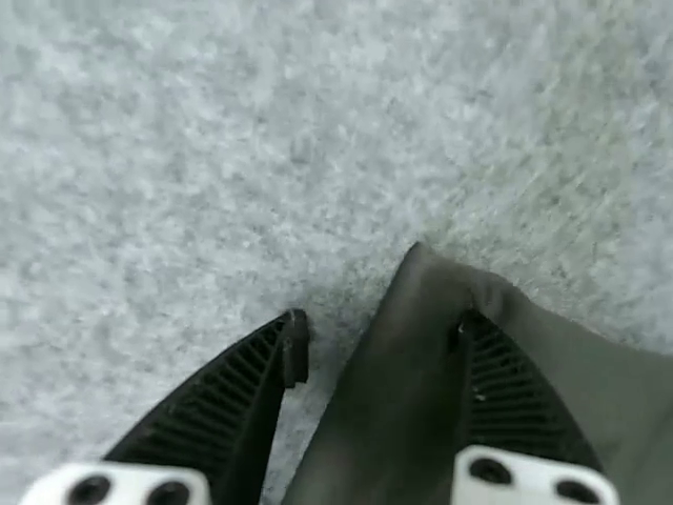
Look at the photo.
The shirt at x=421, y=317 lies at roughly 0.120 m from the camera.
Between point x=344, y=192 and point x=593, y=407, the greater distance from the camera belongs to point x=593, y=407.
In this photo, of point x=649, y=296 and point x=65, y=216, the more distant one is point x=649, y=296.
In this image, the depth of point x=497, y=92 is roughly 0.105 m.
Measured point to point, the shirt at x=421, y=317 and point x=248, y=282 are 0.044 m apart.
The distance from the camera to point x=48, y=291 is 0.105 m.
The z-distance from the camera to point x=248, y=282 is 0.110 m.
